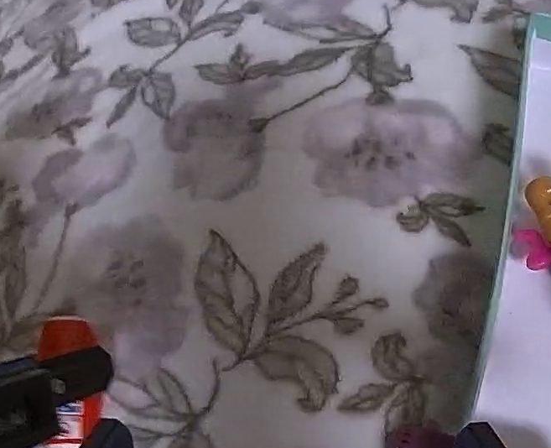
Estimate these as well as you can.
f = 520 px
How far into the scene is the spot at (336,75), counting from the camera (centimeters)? ~24.5cm
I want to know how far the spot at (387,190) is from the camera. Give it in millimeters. ~209mm
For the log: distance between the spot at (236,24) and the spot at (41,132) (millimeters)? ~134mm
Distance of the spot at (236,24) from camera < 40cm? yes
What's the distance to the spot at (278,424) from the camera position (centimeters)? ~17.7cm
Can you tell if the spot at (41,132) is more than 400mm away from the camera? no
